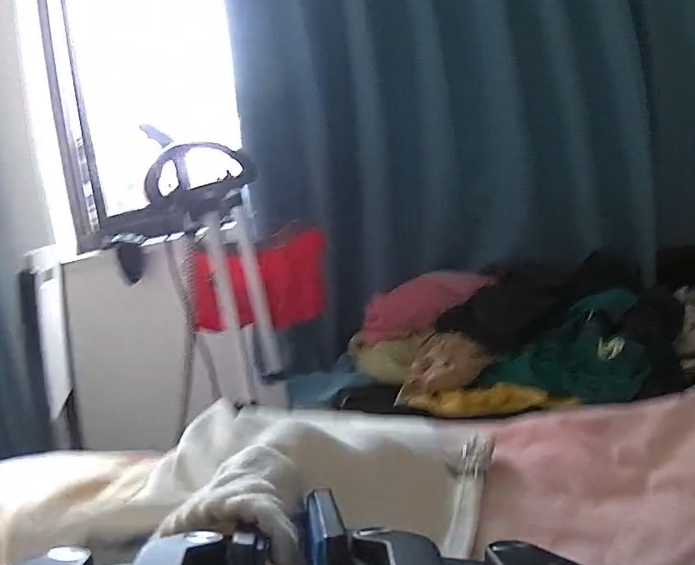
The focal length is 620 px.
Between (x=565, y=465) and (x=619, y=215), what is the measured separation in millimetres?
1257

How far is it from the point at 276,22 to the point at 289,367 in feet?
3.196

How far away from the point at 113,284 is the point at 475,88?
1.233 m

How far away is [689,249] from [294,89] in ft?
3.898

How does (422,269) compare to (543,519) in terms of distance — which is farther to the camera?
(422,269)

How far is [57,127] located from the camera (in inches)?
75.38

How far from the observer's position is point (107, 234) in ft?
6.250

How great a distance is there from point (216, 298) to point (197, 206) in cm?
21.2

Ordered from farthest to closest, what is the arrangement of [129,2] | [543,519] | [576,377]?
[129,2] → [576,377] → [543,519]

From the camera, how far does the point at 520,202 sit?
63.82 inches

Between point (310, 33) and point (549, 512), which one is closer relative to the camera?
point (549, 512)

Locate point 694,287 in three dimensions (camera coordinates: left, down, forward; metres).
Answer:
(-0.940, -0.018, 1.491)

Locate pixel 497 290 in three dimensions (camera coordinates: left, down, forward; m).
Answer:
(-0.341, 0.012, 1.389)

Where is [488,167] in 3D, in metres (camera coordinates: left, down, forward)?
(-0.386, -0.320, 1.647)

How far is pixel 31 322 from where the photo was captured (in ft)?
3.757

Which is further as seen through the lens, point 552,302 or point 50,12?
point 50,12

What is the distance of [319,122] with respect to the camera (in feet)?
5.476

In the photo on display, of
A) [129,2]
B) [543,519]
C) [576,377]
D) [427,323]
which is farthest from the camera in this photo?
[129,2]

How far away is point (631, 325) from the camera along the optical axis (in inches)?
48.53

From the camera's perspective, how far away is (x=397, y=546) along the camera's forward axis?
9.1 cm

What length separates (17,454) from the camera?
181.9 cm

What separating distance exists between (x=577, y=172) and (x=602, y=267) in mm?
323

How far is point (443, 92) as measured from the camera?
1.631 meters
